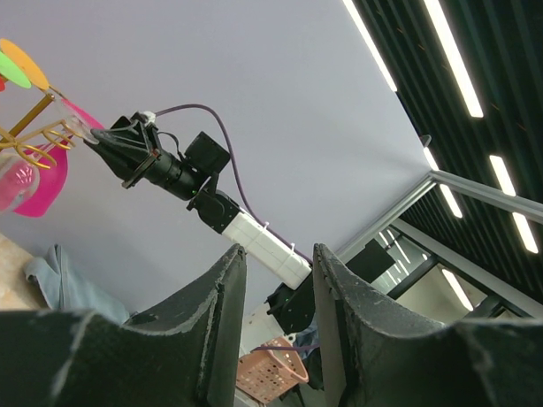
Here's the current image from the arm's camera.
Input: Checking: how far is the surface at (170, 112) from my camera right now? Reply in plain English.
Output: The camera is 79.0 centimeters from the surface at (170, 112).
Input: distance the surface at (222, 28) and the surface at (94, 184)
Reply in plain English.
Output: Estimated: 45.6 centimeters.
Input: For this image, determine the depth of the surface at (176, 206). Reply in plain English.
Output: I'd estimate 87.2 centimeters.
